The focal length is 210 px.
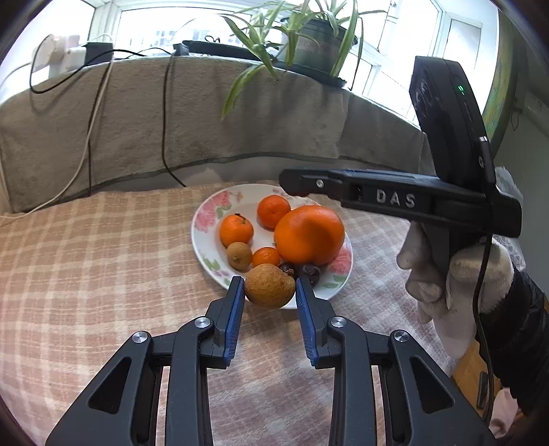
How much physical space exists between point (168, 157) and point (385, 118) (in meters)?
0.460

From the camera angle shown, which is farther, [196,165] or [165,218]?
[196,165]

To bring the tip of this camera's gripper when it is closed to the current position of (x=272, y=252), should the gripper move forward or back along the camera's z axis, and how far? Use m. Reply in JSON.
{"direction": "forward", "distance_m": 0.079}

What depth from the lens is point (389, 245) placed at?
311mm

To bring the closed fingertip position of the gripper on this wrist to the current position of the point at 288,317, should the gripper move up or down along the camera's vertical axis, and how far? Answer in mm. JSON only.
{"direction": "down", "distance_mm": 51}

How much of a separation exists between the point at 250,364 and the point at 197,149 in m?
0.290

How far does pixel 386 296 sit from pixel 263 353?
168mm

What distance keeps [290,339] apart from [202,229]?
0.138 meters

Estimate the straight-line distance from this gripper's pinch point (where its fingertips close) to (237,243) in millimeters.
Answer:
81

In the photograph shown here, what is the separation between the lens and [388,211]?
94 mm

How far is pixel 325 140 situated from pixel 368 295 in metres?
0.261

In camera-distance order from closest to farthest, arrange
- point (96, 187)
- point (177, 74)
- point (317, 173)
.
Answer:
point (317, 173) → point (177, 74) → point (96, 187)

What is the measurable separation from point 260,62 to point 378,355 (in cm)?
35.7

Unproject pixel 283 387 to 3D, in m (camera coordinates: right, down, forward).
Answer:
(0.011, 0.129, 0.135)

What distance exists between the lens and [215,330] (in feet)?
0.246

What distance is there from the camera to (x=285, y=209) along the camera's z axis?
0.251m

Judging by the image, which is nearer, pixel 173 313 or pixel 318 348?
pixel 318 348

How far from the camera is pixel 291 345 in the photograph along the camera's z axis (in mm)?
166

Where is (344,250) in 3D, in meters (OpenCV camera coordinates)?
(0.085, 0.026, 0.232)

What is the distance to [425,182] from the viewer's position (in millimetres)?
83

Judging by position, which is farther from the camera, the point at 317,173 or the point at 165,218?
the point at 165,218

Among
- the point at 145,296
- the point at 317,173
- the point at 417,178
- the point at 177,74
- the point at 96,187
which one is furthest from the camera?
the point at 96,187

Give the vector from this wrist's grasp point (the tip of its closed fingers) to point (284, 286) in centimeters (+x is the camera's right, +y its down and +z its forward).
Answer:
(0.8, -0.3, -1.8)

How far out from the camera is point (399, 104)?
4.447 feet

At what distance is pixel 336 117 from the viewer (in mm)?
326

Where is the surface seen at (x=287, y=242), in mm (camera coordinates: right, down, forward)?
(16, 14, 202)

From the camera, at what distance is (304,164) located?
0.385 meters
